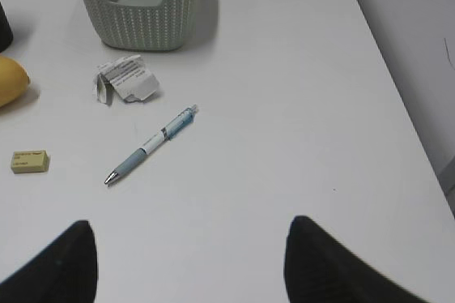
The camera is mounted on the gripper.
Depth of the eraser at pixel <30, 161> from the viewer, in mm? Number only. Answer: 403
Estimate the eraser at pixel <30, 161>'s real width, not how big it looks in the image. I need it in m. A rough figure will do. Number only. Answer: 0.02
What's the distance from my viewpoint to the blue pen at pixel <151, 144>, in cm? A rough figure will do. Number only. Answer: 42
